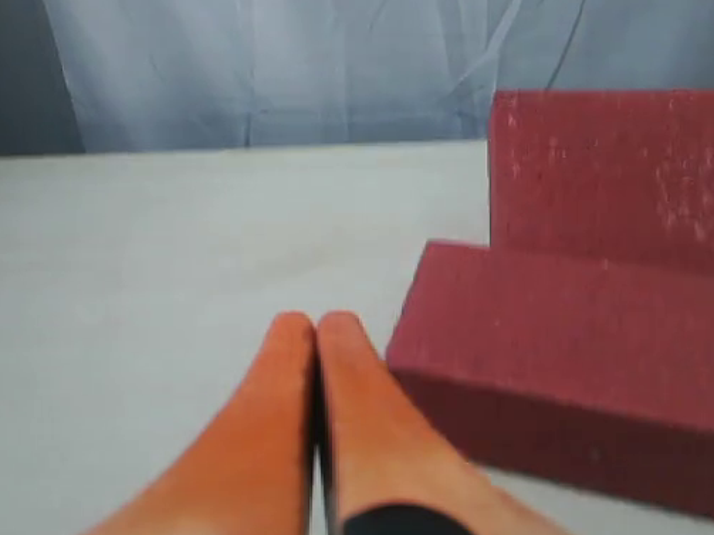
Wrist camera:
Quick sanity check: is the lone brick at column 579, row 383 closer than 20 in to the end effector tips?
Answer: yes
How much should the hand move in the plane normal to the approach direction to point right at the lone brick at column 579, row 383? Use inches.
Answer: 4.9 right; 5.1 down
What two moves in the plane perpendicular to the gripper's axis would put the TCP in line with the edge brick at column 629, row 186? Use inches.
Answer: 7.9 right; 3.4 down
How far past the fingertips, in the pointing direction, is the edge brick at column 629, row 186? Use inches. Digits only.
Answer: 12.2
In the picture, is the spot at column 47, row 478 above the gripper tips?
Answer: no
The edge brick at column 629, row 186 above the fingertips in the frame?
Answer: yes
